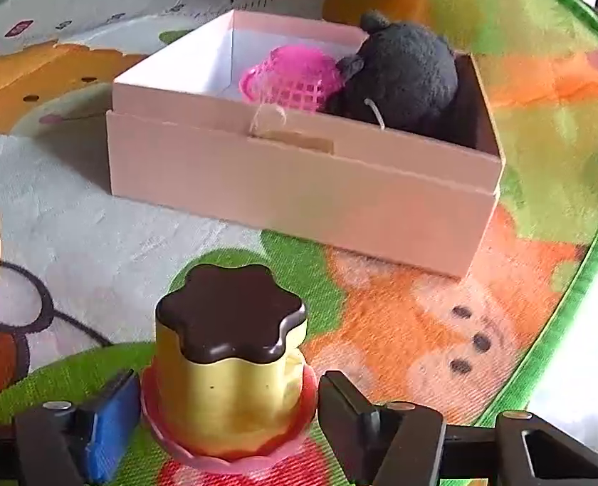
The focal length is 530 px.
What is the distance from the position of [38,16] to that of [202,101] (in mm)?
740

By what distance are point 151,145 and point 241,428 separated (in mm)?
180

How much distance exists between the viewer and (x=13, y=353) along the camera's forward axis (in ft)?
0.607

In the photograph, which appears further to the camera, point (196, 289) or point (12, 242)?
point (12, 242)

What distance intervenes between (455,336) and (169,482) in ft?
0.457

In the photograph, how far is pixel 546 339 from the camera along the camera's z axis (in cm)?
22.7

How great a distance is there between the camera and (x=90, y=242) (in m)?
0.250

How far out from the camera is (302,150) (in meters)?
0.243

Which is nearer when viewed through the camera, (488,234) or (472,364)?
(472,364)

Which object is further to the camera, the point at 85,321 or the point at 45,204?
the point at 45,204

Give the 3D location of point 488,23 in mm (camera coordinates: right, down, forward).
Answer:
(173, -194, 425)

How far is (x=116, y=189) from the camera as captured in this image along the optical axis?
280 millimetres

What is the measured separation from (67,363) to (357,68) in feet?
0.742

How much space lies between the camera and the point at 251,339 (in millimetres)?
111

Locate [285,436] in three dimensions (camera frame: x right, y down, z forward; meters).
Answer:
(-0.002, 0.047, 0.123)

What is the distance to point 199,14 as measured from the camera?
25.65 inches

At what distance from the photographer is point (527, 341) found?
228 mm

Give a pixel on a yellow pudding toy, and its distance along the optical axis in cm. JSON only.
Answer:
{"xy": [227, 380], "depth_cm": 11.1}
